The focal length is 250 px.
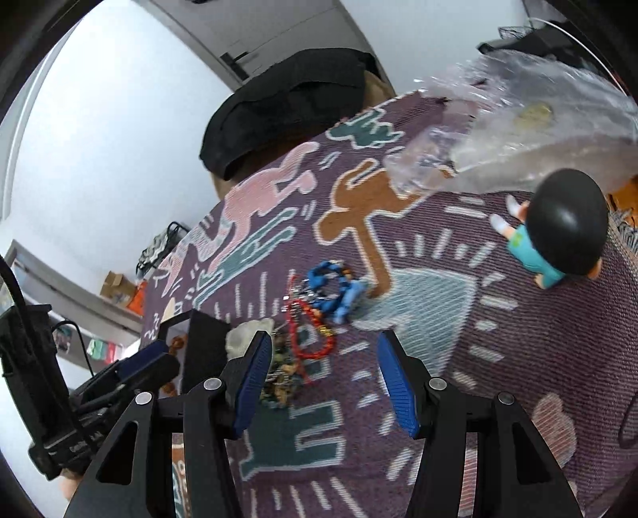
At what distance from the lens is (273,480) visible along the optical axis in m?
0.160

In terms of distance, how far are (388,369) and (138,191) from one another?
203.5 centimetres

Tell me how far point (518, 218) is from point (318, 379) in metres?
0.223

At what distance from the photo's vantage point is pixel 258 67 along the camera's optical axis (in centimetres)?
103.6

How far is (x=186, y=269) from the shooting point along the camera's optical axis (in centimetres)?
45.7

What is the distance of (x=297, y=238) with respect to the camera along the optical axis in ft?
0.984

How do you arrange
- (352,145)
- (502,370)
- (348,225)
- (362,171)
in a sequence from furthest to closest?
1. (352,145)
2. (362,171)
3. (348,225)
4. (502,370)

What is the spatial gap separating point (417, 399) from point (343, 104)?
0.536 metres

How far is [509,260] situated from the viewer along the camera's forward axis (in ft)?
0.508

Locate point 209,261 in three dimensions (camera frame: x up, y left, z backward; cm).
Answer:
(2.2, 20.3, -40.7)

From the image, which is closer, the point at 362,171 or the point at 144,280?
the point at 362,171

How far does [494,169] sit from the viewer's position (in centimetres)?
13.0

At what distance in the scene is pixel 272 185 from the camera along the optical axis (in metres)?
0.393

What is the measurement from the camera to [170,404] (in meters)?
0.067

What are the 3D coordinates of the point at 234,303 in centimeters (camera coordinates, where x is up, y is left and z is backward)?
(-3.8, 11.7, -31.0)

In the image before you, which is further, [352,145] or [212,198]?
[212,198]
